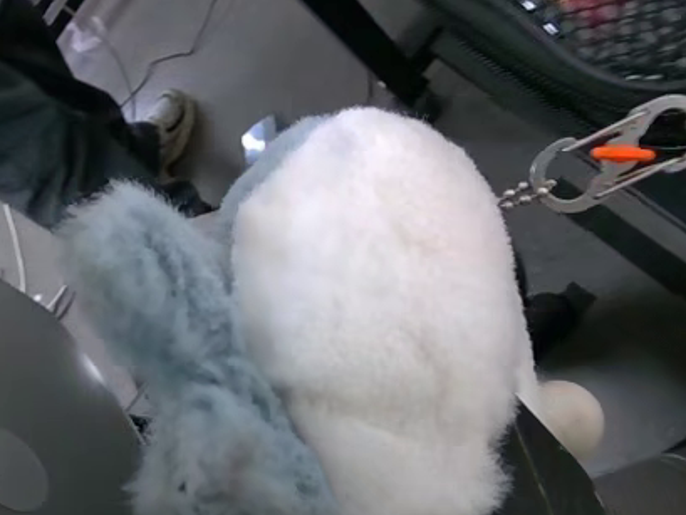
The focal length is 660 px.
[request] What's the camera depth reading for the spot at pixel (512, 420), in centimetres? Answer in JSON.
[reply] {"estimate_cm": 7.0}
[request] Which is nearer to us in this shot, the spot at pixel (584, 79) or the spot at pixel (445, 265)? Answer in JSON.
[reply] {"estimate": "spot at pixel (445, 265)"}
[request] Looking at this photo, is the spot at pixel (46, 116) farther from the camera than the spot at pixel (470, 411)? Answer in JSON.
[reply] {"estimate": true}
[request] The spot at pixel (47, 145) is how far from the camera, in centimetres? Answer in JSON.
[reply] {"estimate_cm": 85.9}
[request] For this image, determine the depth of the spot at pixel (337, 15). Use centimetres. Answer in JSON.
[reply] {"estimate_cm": 88.2}
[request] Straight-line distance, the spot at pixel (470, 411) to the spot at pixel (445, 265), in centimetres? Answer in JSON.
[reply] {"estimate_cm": 1.4}
